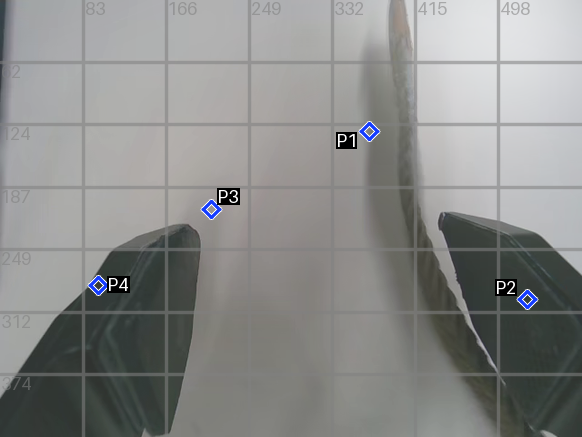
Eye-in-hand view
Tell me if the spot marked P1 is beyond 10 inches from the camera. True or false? false
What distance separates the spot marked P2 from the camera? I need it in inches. 2.5 inches
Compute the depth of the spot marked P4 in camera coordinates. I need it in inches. 2.4 inches
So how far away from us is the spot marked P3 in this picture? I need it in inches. 5.2 inches
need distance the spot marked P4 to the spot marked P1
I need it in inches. 4.3 inches
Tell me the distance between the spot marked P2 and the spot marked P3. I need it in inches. 4.0 inches
